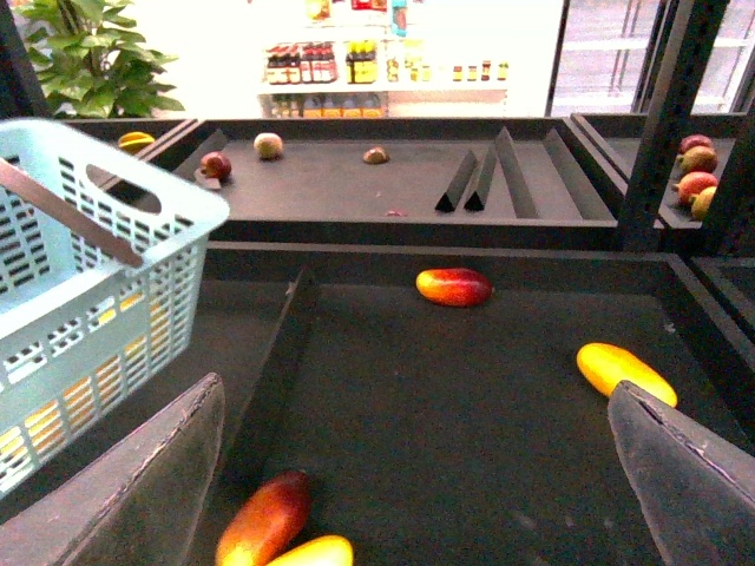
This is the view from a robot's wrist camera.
Input: Do you need to move left to be aligned with the basket at 106,272? Format: JSON
Output: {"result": true}
Input: Question for the scene: gripper goes 200 mm ahead in its facing direction — is the basket at 106,272 still beyond it? Format: JSON
Output: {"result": true}
